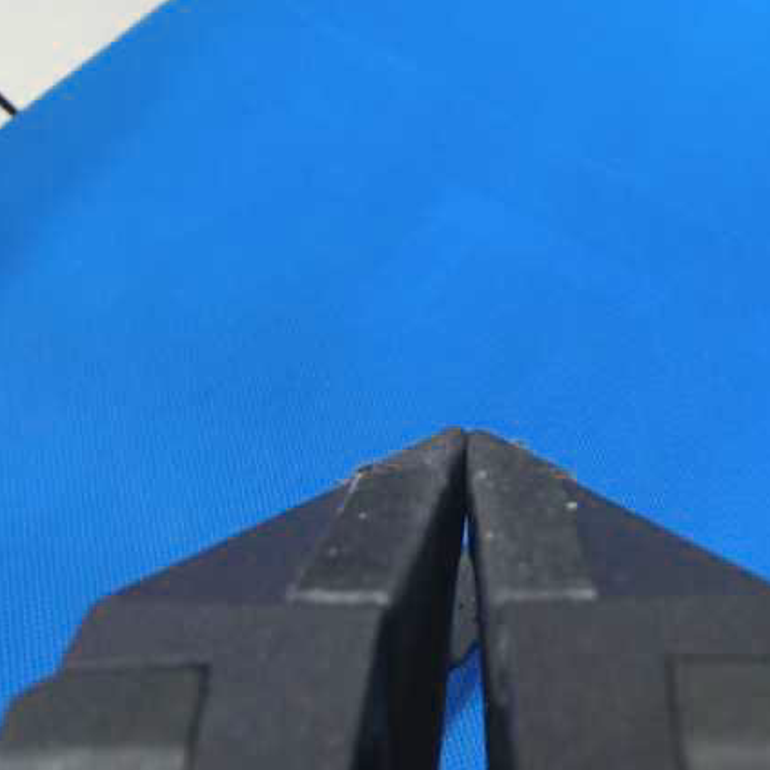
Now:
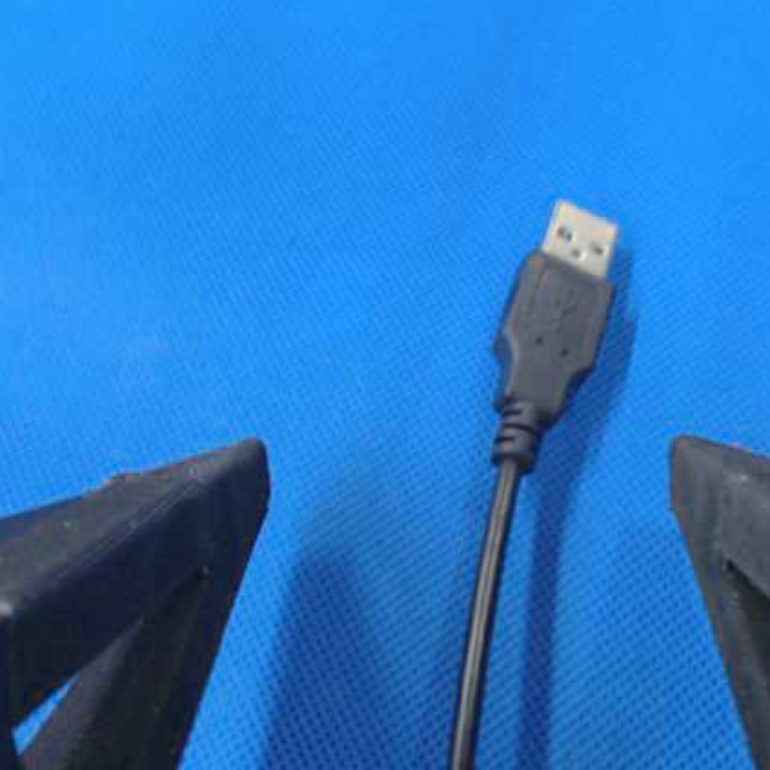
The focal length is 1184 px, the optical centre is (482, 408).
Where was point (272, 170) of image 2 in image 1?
[298, 438]
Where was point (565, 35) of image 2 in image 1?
[532, 410]
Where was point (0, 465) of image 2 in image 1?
[38, 591]
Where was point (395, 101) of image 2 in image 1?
[400, 418]
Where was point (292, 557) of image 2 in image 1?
hidden
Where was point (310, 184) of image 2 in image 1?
[322, 458]
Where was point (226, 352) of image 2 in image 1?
hidden
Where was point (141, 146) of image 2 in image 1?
[208, 389]
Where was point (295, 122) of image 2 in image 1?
[325, 409]
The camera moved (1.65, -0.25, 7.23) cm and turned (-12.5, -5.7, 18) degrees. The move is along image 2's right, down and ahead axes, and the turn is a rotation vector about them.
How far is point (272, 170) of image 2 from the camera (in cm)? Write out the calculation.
Match in image 1: (298, 438)
Lens distortion: small
Corrected for the turn = (298, 438) rotated by (12.5, 5.7, -18) degrees = (392, 220)
Shift in x = 392 - 272 = 120 px
Pixels from centre = 392 - 482 = -90 px
Depth = (focal length × move right - pixels from centre × move ahead) / shift = (1184 × 1.65 - (-90) × 7.23) / 120 = (1953.6 - (-650.7)) / 120 = 2604.3 / 120 = 21.7 cm
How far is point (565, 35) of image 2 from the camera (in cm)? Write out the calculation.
Match in image 1: (532, 410)
Lens distortion: small
Corrected for the turn = (532, 410) rotated by (12.5, 5.7, -18) degrees = (609, 115)
Shift in y = 115 - 35 = 80 px
Pixels from centre = 115 - 408 = -293 px
Depth = (focal length × move down - pixels from centre × move ahead) / shift = (1184 × (-0.25) - (-293) × 7.23) / 80 = (-296 - (-2118.39)) / 80 = 1822.39 / 80 = 22.8 cm
